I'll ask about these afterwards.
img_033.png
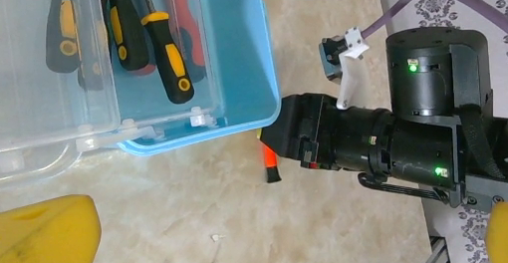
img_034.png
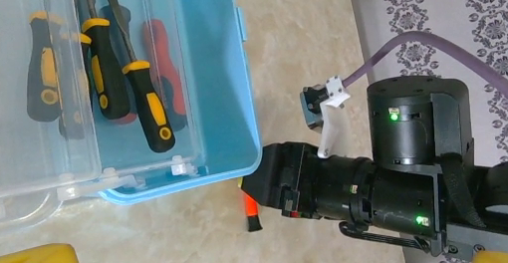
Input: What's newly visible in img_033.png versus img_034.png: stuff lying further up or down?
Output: down
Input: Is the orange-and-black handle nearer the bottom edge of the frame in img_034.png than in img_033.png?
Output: yes
